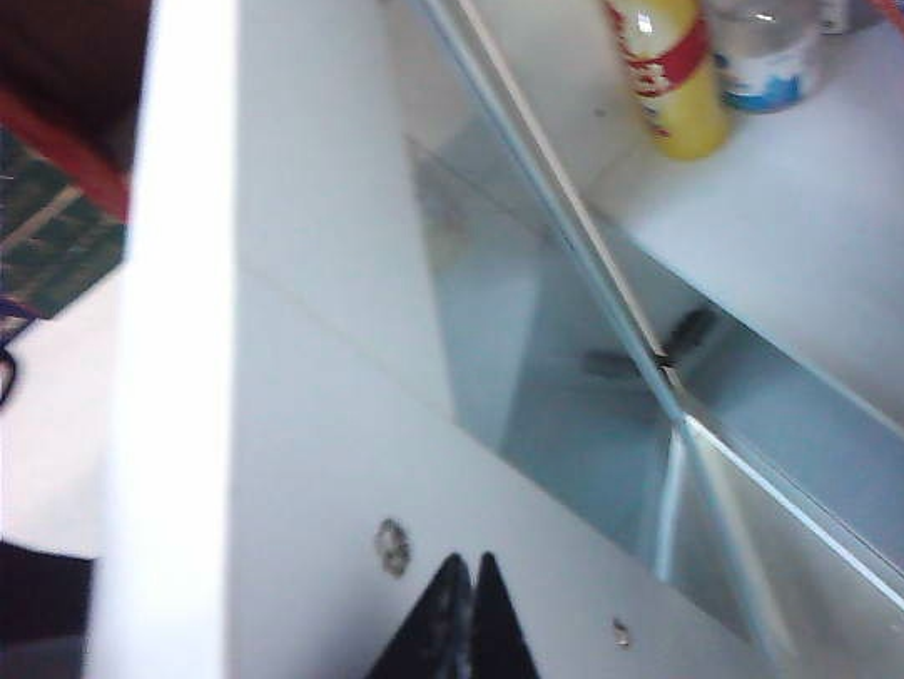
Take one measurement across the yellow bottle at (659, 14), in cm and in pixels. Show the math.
Real span: about 5.4 cm
Edges: (611, 25), (700, 6)
Span in the image = sqrt((700 - 611)^2 + (25 - 6)^2) = 91 px
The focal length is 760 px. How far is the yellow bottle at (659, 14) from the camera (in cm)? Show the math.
Distance from the camera = focal length * real span / span in the image = 760 * 5.4 / 91 = 45.1 cm
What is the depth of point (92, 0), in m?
1.69
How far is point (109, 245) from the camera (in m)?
1.60
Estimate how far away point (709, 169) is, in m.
0.57
